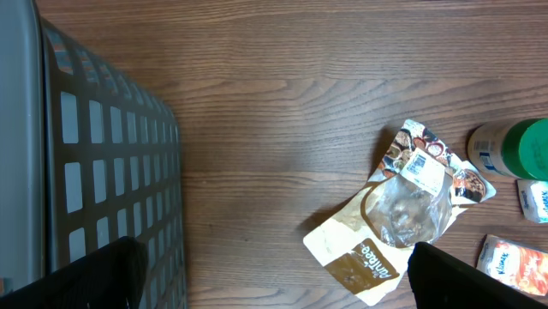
Q1. To approach the green-lidded jar from its side facing away from the gripper, should you come in from the left or right, in the camera's view?
A1. right

Q2. When the green-lidded jar is dragged toward the photo's centre, which side of it leads, right or left?
A2. left

